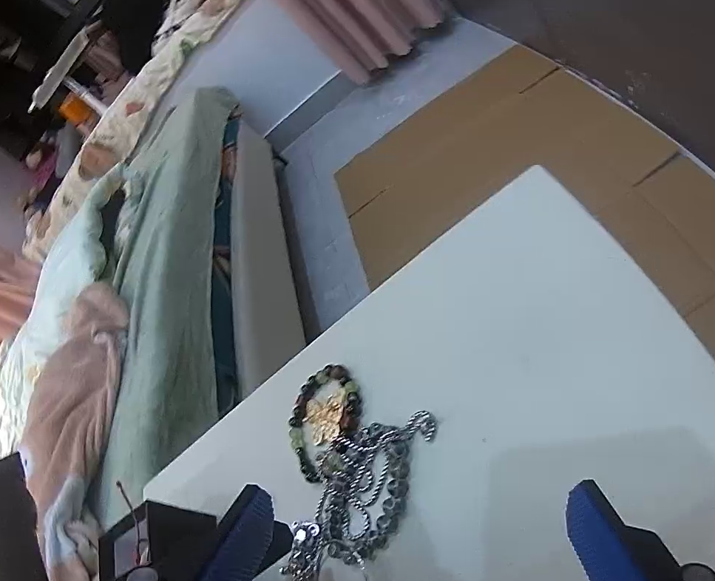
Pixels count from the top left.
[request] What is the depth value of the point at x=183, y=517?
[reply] 10.9 in.
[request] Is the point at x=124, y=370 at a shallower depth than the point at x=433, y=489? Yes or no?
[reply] No.
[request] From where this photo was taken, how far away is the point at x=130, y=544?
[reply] 11.7 in.
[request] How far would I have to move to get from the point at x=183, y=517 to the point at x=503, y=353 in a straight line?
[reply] 9.6 in.
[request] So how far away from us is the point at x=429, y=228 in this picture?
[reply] 38.8 in.
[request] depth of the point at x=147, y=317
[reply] 24.5 in.
